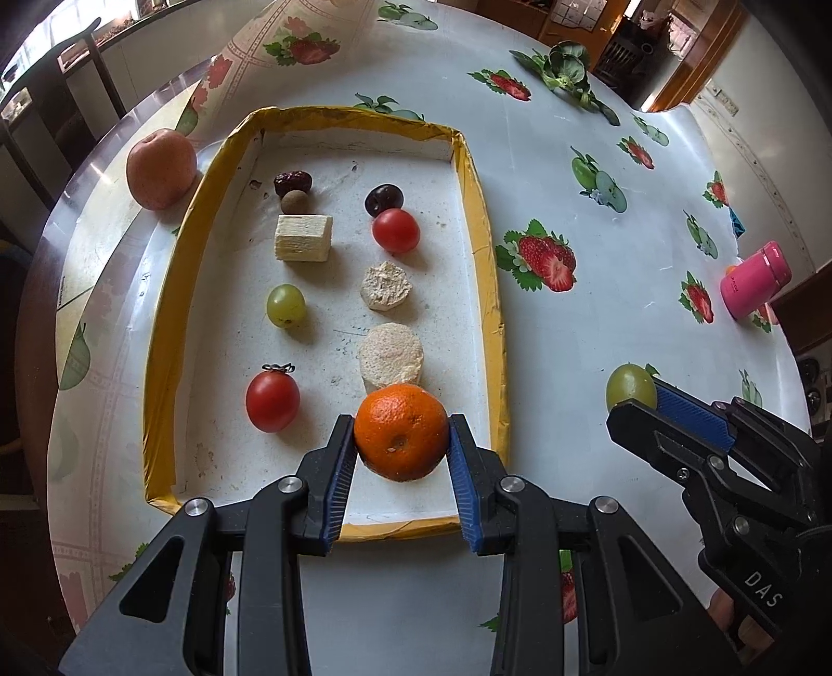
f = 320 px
> What's the minimum gripper opening that fits around the orange mandarin?
3.3 centimeters.
> How far does the camera sit from the reddish apple?
17.5 centimeters.
